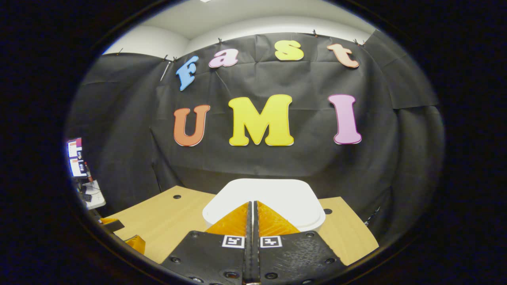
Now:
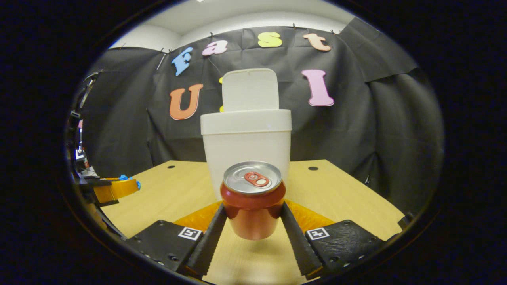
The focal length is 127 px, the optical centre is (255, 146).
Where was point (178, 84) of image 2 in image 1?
[182, 101]
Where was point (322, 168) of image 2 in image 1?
[335, 210]
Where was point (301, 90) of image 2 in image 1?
[326, 122]
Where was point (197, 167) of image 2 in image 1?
[206, 200]
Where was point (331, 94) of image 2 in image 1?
[359, 127]
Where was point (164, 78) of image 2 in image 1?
[168, 92]
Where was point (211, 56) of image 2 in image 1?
[219, 68]
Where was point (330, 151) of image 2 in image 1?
[347, 189]
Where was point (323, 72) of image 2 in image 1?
[352, 98]
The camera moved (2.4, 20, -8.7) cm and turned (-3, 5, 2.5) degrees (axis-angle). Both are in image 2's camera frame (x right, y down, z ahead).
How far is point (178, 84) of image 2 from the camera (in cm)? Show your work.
Match in image 1: (182, 101)
Lens distortion: too large to triangulate
Estimated depth ≈ 77.4 cm
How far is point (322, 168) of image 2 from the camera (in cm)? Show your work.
Match in image 1: (335, 210)
Lens distortion: too large to triangulate
Estimated depth ≈ 58.5 cm
